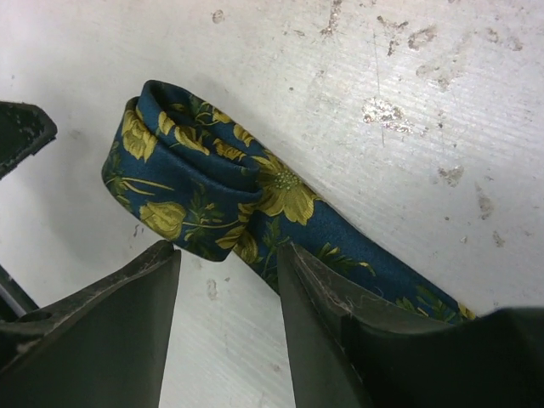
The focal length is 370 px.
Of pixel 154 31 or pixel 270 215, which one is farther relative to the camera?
pixel 154 31

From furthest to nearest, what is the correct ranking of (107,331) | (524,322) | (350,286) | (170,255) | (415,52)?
(415,52) > (170,255) > (350,286) > (107,331) > (524,322)

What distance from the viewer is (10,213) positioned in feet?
0.909

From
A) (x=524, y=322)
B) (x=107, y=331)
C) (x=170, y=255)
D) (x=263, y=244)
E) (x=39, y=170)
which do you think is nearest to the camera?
(x=524, y=322)

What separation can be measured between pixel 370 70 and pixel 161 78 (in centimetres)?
11.5

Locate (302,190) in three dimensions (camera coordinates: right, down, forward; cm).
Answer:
(1.3, -0.6, 16.8)

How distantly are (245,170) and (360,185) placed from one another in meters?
0.052

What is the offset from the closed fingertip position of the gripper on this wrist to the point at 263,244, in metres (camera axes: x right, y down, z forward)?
(0.014, 0.001, 0.028)

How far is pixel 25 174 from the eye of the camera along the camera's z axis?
266mm

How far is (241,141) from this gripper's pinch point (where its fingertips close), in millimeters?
56

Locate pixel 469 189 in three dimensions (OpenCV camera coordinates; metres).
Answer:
(0.076, -0.006, 0.150)

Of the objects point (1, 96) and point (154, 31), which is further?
point (1, 96)

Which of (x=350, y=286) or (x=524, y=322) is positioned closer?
(x=524, y=322)

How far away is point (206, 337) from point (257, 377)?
0.035 m

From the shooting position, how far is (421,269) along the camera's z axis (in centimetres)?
15.9

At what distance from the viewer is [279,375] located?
0.617ft

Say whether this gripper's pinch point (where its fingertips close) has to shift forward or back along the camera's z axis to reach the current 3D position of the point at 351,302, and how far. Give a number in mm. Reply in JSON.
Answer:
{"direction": "back", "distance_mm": 61}

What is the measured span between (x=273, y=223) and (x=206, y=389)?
110 mm

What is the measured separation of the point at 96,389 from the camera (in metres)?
0.061

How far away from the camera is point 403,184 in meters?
0.159

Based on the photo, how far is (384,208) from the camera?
0.163 meters

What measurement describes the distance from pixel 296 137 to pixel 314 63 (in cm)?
3.4

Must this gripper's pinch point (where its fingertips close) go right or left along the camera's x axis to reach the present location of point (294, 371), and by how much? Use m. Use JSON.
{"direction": "right", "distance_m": 0.025}

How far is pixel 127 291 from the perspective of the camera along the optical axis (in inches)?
3.45

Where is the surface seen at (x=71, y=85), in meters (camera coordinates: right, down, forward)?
(-0.137, -0.081, 0.238)

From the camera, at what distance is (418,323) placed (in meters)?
0.070

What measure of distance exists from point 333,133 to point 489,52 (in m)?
0.064
